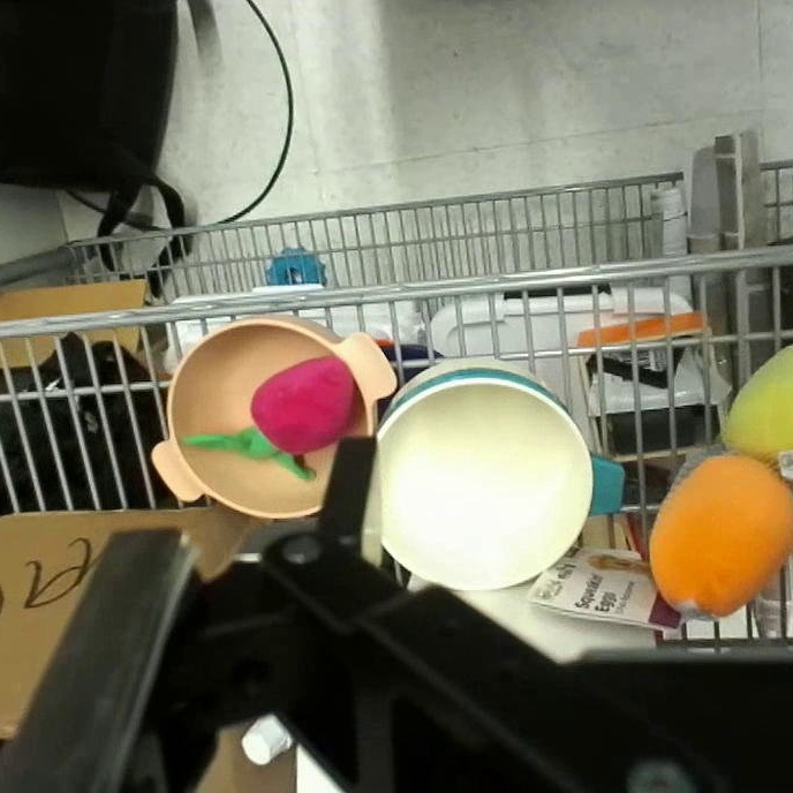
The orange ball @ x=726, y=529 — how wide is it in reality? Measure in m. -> Maybe 0.081 meters.
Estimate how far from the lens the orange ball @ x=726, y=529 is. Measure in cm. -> I'd estimate 39.7 centimeters.
